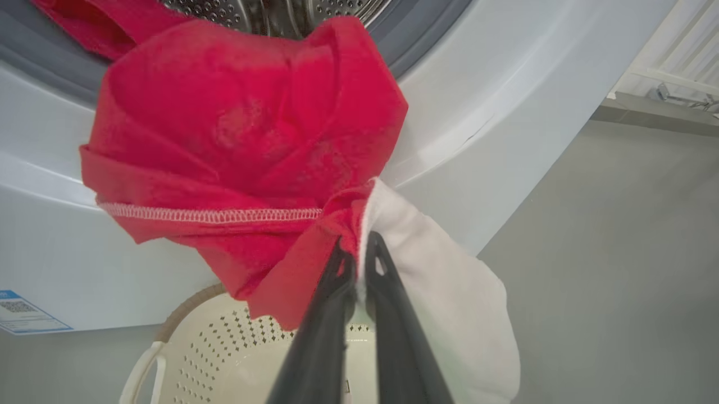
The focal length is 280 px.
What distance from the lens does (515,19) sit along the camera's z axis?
183 millimetres

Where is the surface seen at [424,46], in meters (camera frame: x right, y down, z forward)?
(0.047, -0.125, 0.198)

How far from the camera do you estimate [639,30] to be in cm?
18.2

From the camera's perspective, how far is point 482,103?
22.0cm

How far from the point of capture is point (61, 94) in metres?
0.192

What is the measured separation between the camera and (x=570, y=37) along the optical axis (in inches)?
7.24

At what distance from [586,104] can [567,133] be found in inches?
1.13

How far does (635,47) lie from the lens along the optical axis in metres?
0.192

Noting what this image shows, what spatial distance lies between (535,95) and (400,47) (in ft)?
0.383

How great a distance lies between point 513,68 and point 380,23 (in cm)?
10.4

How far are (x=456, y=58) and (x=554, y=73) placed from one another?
0.077m

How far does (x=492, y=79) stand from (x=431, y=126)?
0.057 m

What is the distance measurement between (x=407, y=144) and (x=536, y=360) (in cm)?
43.9

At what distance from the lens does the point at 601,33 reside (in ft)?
0.601

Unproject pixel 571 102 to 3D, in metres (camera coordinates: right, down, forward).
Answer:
(0.179, -0.096, 0.225)

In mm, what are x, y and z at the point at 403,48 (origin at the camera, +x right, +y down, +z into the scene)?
(32, -124, 200)

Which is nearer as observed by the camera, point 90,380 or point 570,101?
point 570,101

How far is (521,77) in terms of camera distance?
0.672ft

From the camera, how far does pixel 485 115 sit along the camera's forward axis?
0.228m
